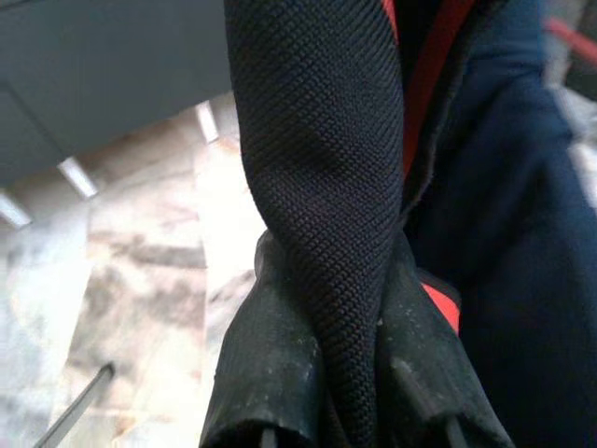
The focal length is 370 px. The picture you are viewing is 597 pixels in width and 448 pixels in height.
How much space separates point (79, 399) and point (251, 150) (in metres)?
0.764

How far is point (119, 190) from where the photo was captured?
109.9cm

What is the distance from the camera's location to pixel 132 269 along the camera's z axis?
945 millimetres

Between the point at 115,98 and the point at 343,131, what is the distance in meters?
0.932

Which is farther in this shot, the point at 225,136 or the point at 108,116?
the point at 225,136

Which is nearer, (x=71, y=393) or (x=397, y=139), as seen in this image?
(x=397, y=139)

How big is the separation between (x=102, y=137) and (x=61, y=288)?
38.7cm

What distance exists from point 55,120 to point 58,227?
34.7 centimetres

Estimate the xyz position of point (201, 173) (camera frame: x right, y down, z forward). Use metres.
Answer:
(-0.287, -0.160, 1.119)

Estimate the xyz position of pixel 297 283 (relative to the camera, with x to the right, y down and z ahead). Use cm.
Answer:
(0.0, 0.9, 6.2)

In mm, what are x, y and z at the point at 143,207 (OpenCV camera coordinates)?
(-435, -54, 1057)

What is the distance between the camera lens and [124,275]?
0.936m

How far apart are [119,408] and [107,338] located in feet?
0.525

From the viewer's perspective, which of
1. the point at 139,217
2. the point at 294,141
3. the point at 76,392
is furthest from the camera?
the point at 139,217

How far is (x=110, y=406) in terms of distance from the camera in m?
0.766

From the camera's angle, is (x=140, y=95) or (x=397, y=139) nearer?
(x=397, y=139)

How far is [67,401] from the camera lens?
778 millimetres

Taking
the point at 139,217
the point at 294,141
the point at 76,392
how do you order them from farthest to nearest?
the point at 139,217, the point at 76,392, the point at 294,141

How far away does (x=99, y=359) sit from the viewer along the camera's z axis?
0.822m

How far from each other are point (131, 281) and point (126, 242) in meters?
0.123

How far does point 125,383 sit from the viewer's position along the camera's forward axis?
2.591 ft

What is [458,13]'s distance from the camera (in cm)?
6.4

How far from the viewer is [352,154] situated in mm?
58
